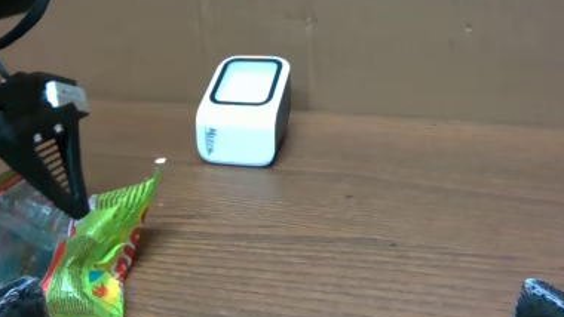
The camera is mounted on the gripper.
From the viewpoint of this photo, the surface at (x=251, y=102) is 52.0 centimeters away.
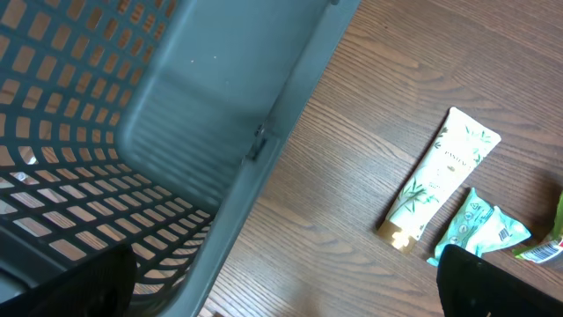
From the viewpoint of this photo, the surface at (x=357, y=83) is 42.8 centimeters away.
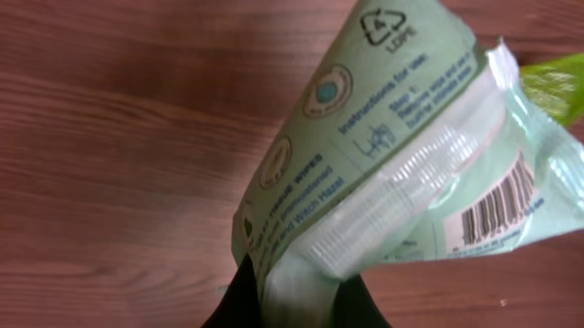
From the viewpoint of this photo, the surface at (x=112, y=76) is 22.2 centimeters away.
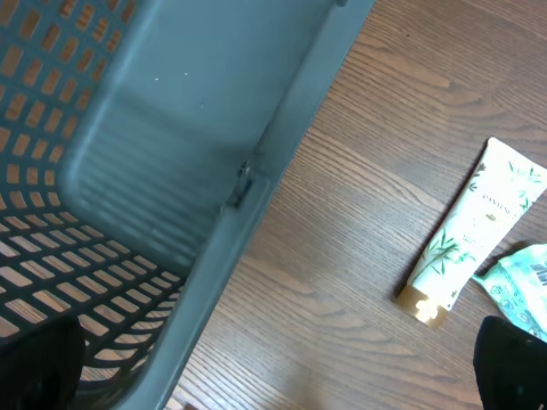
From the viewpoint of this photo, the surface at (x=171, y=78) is 45.6 centimeters away.
